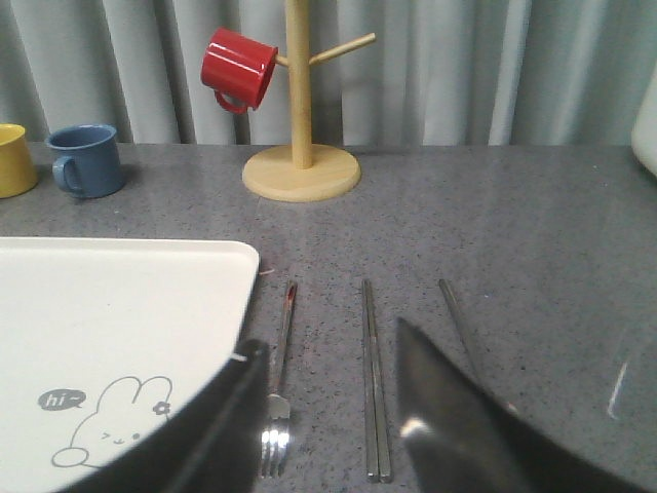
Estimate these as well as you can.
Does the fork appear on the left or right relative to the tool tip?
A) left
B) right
A

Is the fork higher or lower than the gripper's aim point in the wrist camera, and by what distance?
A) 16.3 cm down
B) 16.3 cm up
A

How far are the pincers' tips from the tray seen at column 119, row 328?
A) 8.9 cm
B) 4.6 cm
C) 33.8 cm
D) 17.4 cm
C

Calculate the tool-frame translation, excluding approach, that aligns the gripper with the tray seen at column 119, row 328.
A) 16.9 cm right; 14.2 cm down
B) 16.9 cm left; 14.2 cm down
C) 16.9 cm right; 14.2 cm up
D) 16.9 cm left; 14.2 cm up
B

